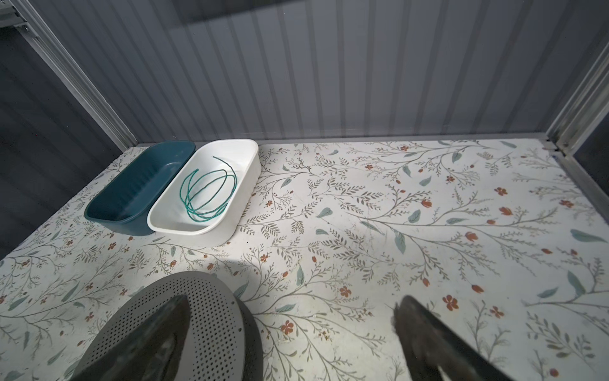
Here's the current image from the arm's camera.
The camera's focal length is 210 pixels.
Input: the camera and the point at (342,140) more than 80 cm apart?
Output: nope
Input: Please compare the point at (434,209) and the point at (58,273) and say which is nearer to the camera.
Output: the point at (434,209)
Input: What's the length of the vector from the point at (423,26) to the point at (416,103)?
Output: 13.6 cm
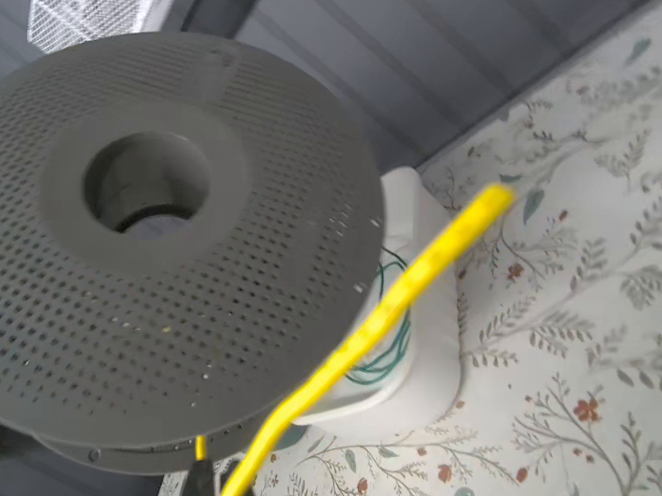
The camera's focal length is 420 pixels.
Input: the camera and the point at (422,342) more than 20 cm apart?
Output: yep
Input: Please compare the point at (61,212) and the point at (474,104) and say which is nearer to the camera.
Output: the point at (61,212)
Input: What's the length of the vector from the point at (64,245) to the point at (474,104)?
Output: 50.4 cm
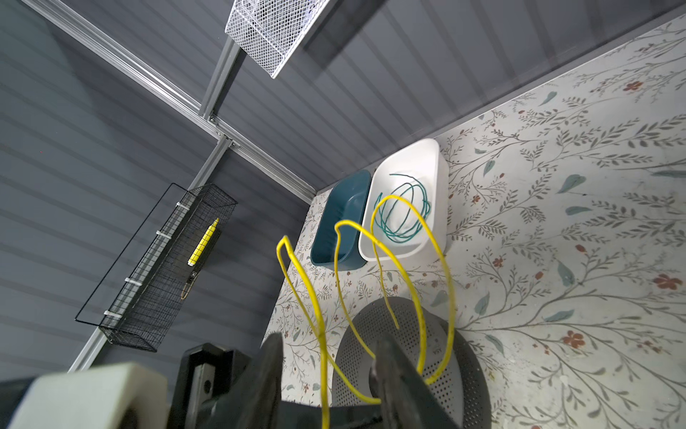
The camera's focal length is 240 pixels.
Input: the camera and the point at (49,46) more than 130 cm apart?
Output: nope
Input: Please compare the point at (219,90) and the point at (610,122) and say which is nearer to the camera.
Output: the point at (610,122)
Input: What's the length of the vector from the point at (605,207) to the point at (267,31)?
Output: 51.2 cm
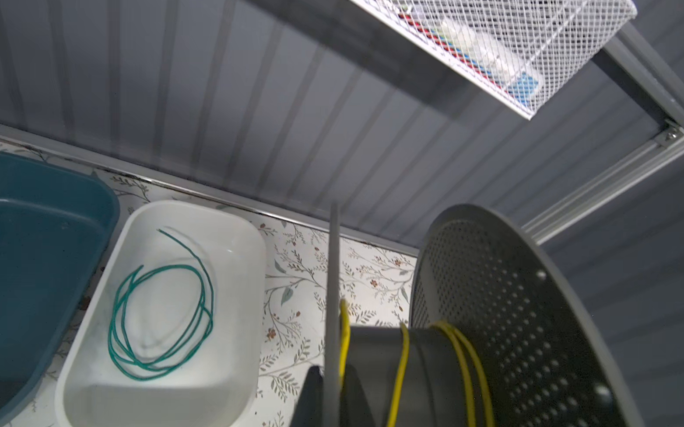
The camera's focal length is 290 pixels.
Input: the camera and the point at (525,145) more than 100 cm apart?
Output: nope
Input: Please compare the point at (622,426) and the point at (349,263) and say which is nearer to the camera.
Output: the point at (622,426)
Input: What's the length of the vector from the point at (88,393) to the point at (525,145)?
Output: 66.6 cm
